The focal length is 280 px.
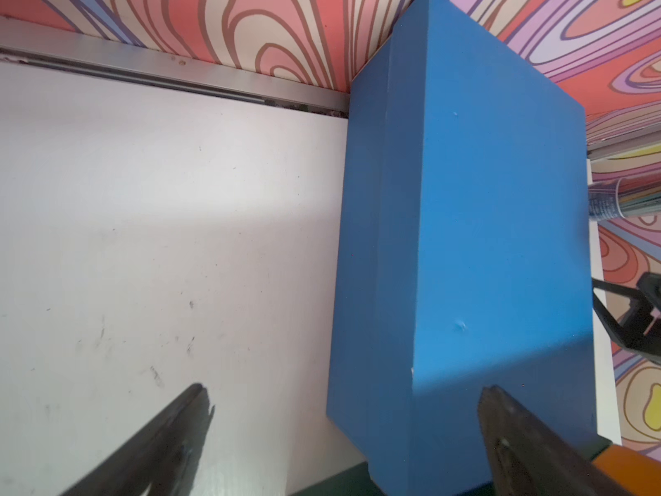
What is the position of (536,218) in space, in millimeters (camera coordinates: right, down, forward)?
(191, -26, 249)

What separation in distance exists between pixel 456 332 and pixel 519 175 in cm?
14.8

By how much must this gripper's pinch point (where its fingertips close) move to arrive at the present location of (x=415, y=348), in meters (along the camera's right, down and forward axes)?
(0.050, 0.009, 0.075)

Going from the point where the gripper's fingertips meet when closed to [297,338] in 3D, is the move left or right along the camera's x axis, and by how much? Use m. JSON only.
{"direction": "left", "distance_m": 0.034}

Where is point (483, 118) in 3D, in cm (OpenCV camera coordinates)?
(12.4, -9.8, 21.9)

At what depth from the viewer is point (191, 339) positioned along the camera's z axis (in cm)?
22.5

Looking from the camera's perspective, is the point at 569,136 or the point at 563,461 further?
the point at 569,136

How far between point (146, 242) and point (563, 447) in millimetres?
251

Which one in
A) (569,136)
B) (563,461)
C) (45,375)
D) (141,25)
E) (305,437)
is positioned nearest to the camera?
(563,461)

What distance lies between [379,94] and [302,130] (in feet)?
0.27

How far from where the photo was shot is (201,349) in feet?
0.75

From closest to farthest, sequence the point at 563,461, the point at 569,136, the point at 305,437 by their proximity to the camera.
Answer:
the point at 563,461, the point at 305,437, the point at 569,136

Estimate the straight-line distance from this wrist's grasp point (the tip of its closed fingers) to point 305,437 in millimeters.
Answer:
206

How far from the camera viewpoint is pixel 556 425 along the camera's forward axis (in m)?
0.24

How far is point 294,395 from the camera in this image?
0.26 meters

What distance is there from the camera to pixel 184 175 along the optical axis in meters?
0.23

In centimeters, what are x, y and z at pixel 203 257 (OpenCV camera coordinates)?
(-10.4, 0.7, 23.3)

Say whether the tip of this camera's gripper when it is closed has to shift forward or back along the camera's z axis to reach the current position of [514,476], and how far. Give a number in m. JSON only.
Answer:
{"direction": "back", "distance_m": 0.018}

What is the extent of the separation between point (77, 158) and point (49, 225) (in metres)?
0.05

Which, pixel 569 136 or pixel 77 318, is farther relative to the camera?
pixel 569 136

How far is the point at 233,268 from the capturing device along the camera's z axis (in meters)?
0.24

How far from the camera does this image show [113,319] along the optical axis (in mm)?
204

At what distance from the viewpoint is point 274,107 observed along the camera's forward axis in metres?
0.27

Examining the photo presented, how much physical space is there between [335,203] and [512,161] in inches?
6.51

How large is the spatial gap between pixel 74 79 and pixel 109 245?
0.11 m

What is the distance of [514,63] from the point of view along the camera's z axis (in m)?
0.25

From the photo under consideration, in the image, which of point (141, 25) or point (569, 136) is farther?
point (569, 136)
